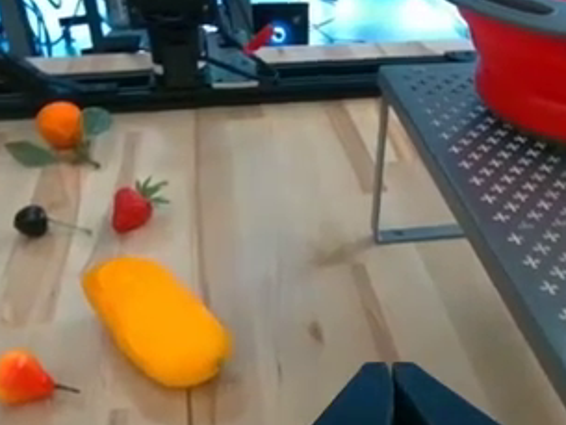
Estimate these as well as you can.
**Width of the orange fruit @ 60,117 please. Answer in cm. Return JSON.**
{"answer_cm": 4.2}

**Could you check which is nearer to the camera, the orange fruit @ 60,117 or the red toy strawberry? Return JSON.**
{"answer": "red toy strawberry"}

